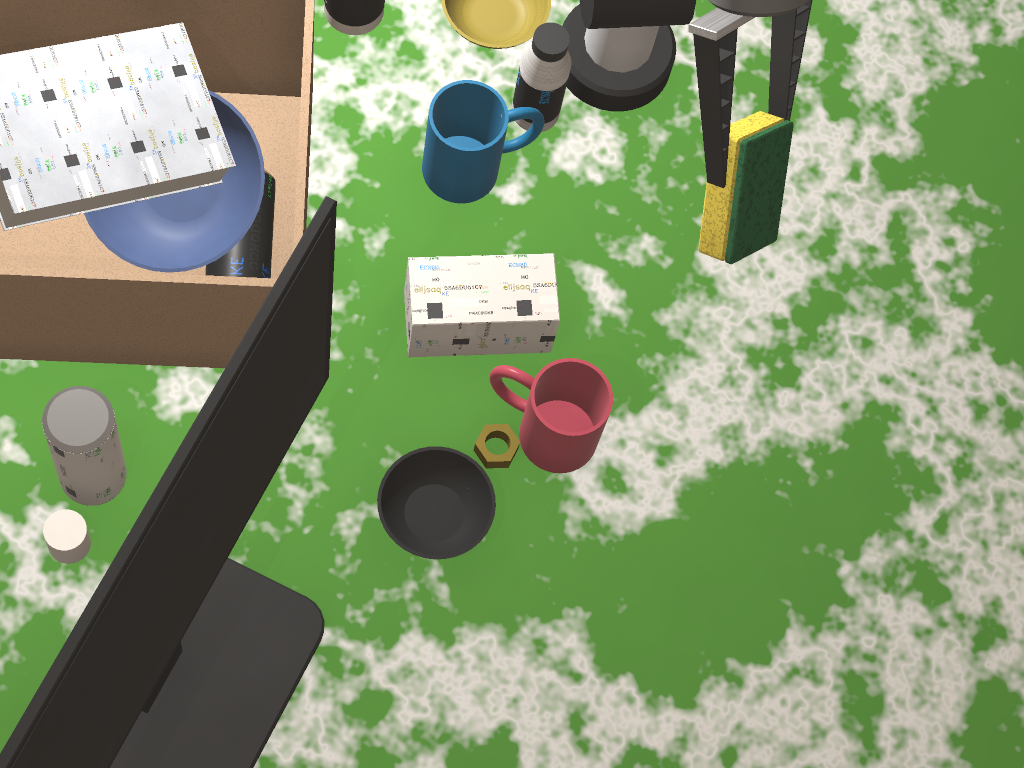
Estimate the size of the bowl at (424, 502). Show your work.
Real size ≈ 9.4 cm
Edges: (377, 502), (495, 502)
Size in pixels = 495 − 377 = 118 px
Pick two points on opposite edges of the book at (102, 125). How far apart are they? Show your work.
Real size ≈ 12.9 cm
Edges: (84, 40), (120, 204)
Size in pixels = √((120 − 84)² + (204 − 40)²) = 168 px
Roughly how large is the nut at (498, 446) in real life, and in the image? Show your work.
Real size ≈ 3.6 cm
Edges: (474, 446), (518, 446)
Size in pixels = 518 − 474 = 44 px
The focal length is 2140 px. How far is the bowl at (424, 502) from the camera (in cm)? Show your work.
Distance = focal length × real size / size in pixels = 2140 × 9.4 / 118 = 170.5 cm
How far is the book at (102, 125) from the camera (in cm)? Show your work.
Distance = focal length × real size / size in pixels = 2140 × 12.9 / 168 = 164.3 cm
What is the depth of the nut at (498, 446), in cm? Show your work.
Distance = focal length × real size / size in pixels = 2140 × 3.6 / 44 = 175.1 cm
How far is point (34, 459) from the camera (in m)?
1.710
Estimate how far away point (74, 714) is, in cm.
132.6
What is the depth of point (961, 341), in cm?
182.7
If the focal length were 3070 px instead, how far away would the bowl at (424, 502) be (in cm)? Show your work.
Distance = focal length × real size / size in pixels = 3070 × 9.4 / 118 = 244.6 cm
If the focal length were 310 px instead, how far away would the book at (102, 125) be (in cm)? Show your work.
Distance = focal length × real size / size in pixels = 310 × 12.9 / 168 = 23.8 cm
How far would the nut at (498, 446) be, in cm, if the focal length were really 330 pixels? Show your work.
Distance = focal length × real size / size in pixels = 330 × 3.6 / 44 = 27.0 cm
